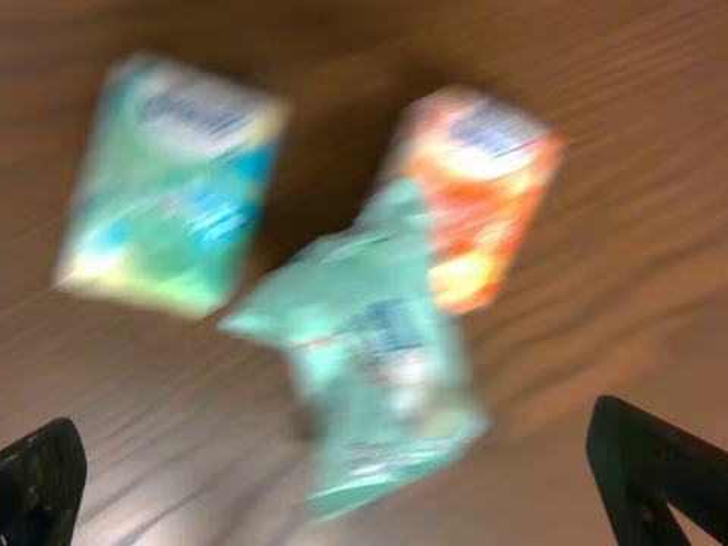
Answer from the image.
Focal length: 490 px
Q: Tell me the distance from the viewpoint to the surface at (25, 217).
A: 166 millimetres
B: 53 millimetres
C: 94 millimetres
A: A
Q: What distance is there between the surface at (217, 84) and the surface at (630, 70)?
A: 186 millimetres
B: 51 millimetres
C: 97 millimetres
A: A
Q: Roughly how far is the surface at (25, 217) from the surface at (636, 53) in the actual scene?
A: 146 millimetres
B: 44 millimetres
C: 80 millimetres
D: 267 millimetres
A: D
